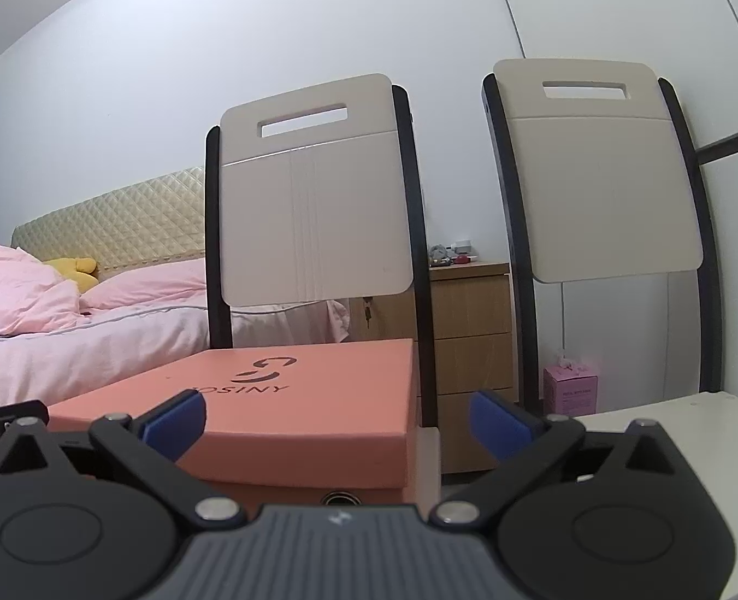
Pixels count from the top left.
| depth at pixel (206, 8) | 143.7 centimetres |
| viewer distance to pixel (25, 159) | 163.2 centimetres |
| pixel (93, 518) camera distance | 4.5 centimetres |
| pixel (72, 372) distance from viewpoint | 35.3 centimetres |
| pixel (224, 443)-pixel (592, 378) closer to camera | pixel (224, 443) |
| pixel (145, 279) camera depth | 104.5 centimetres |
